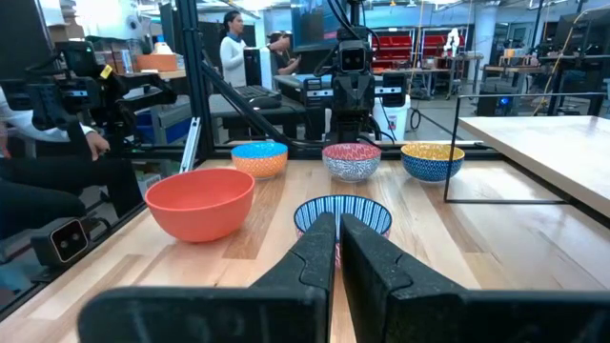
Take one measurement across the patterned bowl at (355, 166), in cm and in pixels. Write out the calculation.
True size ≈ 10.4 cm
Edges: (324, 162), (378, 162)
Size in the image = 378 − 324 = 54 px
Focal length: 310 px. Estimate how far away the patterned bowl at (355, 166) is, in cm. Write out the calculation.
Depth = focal length × true size ÷ size in the image = 310 × 10.4 ÷ 54 = 59.7 cm
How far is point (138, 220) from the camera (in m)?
0.493
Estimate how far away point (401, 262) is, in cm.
6.9
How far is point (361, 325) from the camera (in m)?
0.076
